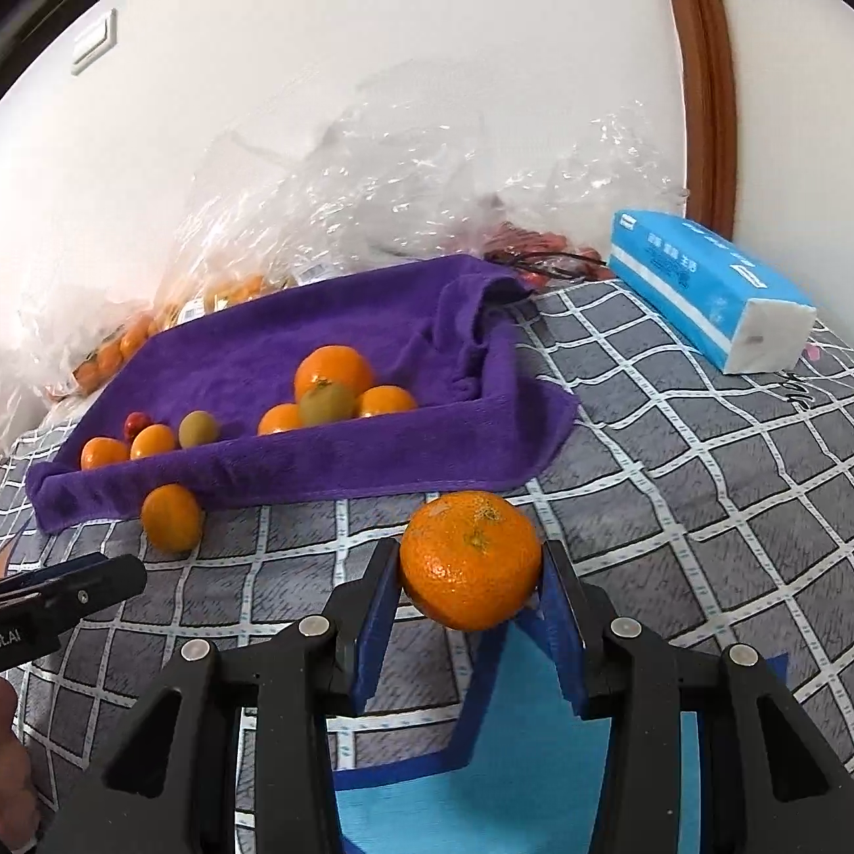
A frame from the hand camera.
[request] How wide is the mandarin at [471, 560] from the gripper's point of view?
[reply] 0.039 m
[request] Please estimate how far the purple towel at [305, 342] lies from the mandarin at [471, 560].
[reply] 0.254 m
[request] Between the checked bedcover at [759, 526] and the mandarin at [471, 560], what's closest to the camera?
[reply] The mandarin
